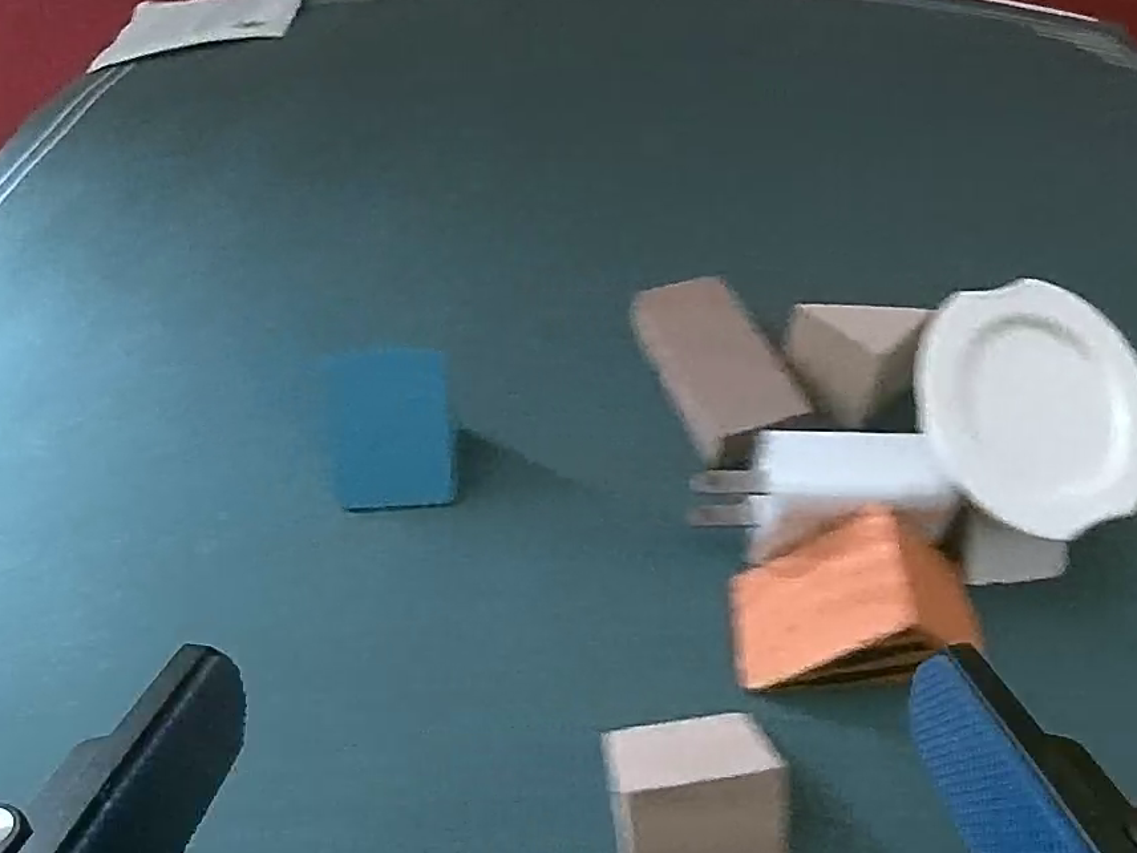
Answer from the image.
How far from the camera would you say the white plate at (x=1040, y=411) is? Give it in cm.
approx. 16.6 cm
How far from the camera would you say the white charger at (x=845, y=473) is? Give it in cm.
approx. 16.4 cm
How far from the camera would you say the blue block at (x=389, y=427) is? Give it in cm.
approx. 19.2 cm
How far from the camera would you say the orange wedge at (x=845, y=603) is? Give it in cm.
approx. 15.2 cm
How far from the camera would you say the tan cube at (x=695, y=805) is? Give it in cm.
approx. 12.8 cm
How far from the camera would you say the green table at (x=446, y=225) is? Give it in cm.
approx. 28.1 cm
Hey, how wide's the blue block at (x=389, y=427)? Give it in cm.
approx. 3.2 cm
